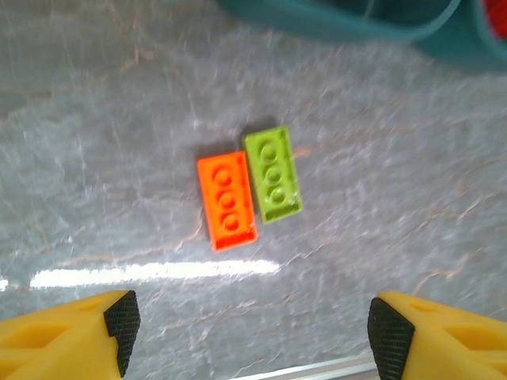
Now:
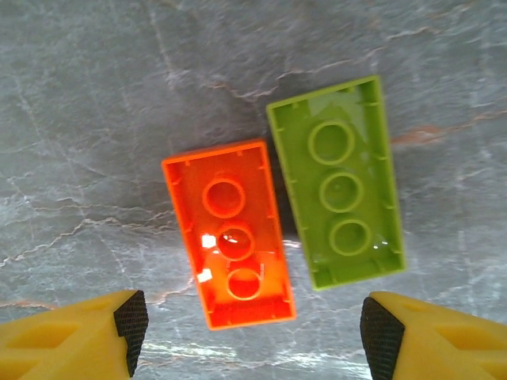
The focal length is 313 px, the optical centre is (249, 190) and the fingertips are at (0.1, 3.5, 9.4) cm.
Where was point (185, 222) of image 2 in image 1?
[205, 192]
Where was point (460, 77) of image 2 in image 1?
[313, 128]
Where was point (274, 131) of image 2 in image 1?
[247, 149]
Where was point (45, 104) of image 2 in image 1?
[127, 134]
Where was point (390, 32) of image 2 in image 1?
[287, 109]
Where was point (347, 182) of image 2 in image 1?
[276, 171]
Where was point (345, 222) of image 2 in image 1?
[276, 189]
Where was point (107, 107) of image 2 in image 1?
[161, 136]
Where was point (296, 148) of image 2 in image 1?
[255, 157]
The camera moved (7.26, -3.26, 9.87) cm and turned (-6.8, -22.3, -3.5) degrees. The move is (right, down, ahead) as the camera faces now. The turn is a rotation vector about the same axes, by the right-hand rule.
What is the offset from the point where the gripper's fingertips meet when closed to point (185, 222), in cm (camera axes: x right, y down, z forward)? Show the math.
In image 1: (205, 192)
Lens distortion: small
Corrected for the turn = (205, 192) rotated by (6.8, 22.3, 3.5) degrees = (330, 155)
Parallax in x = 330 - 185 = 145 px
Pixels from centre = 330 - 249 = 81 px
Depth = (focal length × move right - pixels from centre × move ahead) / parallax = (313 × 7.26 - 81 × 9.87) / 145 = (2272.38 - 799.47) / 145 = 1472.91 / 145 = 10.2 cm
Right of the camera = (x - centre x) × depth / focal length = (185 - 249) × 10.2 / 313 = -2.1 cm
Down from the camera = (y - centre y) × depth / focal length = (222 - 190) × 10.2 / 313 = 1.0 cm
From the fingertips = (right, down, depth) - fingertips = (-2.1, 1.0, 10.2) - (0.1, 3.5, 9.4) = (-2.2, -2.5, 0.8) cm
Would the fingertips close on that exact spot? no
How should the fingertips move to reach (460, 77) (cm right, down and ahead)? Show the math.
In image 1: (313, 128)
Lens distortion: small, but the shift is too small to rely on once the turn is undone
Estimated depth ≈ 9.7 cm
Right of the camera = (x - centre x) × depth / focal length = (460 - 249) × 9.7 / 313 = 6.5 cm
Down from the camera = (y - centre y) × depth / focal length = (77 - 190) × 9.7 / 313 = -3.5 cm
From the fingertips = (right, down, depth) - fingertips = (6.5, -3.5, 9.7) - (0.1, 3.5, 9.4) = (6.4, -7.0, 0.3) cm
Would the fingertips close on that exact spot? no
